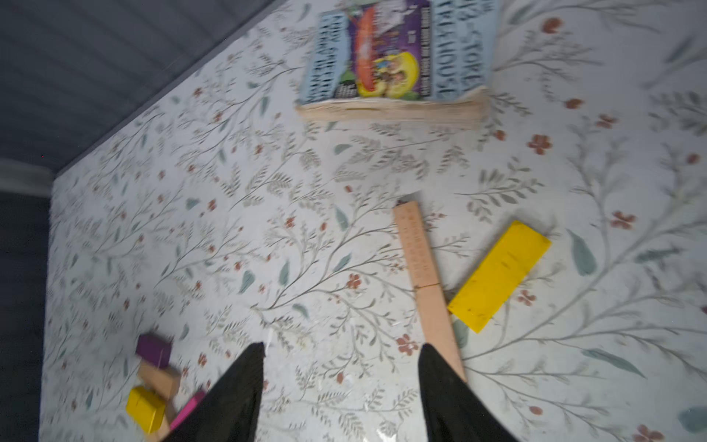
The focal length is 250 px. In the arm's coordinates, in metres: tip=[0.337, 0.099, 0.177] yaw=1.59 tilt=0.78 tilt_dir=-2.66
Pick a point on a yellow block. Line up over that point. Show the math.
Yellow block: at (521, 246)
Where the gripper would land: (410, 308)
Offset right in the image ≈ 0.093 m
Offset up in the image ≈ 0.052 m
Image right, in the arm's axes = (cos(yaw), sin(yaw)) = (cos(1.59), sin(1.59)) = (-0.019, 1.000)
Image up, in the arm's axes = (-sin(yaw), cos(yaw)) = (-1.000, -0.019)
Move = offset right × image right + offset up × image up = 0.093 × (-0.019, 1.000) + 0.052 × (-1.000, -0.019) = (-0.054, 0.092) m
Goal = tip + move = (0.337, 0.099) + (-0.054, 0.092) = (0.283, 0.191) m
Length of the move = √((-0.054)² + 0.092²) = 0.107 m
Lined up already (within 0.02 m)? 0.107 ≥ 0.02, so no
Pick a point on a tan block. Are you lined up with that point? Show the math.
Tan block: at (163, 379)
Where the gripper would land: (410, 308)
Offset right in the image ≈ -0.340 m
Offset up in the image ≈ -0.108 m
Image right, in the arm's axes = (cos(yaw), sin(yaw)) = (cos(1.59), sin(1.59)) = (-0.019, 1.000)
Image up, in the arm's axes = (-sin(yaw), cos(yaw)) = (-1.000, -0.019)
Move = offset right × image right + offset up × image up = -0.340 × (-0.019, 1.000) + (-0.108) × (-1.000, -0.019) = (0.114, -0.338) m
Goal = tip + move = (0.337, 0.099) + (0.114, -0.338) = (0.451, -0.239) m
Length of the move = √(0.114² + (-0.338)²) = 0.357 m
Lined up (within 0.02 m)? 0.357 ≥ 0.02, so no
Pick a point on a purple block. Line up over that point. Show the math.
Purple block: at (153, 348)
Where the gripper would land: (410, 308)
Offset right in the image ≈ -0.367 m
Offset up in the image ≈ -0.073 m
Image right, in the arm's axes = (cos(yaw), sin(yaw)) = (cos(1.59), sin(1.59)) = (-0.019, 1.000)
Image up, in the arm's axes = (-sin(yaw), cos(yaw)) = (-1.000, -0.019)
Move = offset right × image right + offset up × image up = -0.367 × (-0.019, 1.000) + (-0.073) × (-1.000, -0.019) = (0.080, -0.366) m
Goal = tip + move = (0.337, 0.099) + (0.080, -0.366) = (0.417, -0.267) m
Length of the move = √(0.080² + (-0.366)²) = 0.375 m
Lined up already (within 0.02 m)? 0.375 ≥ 0.02, so no
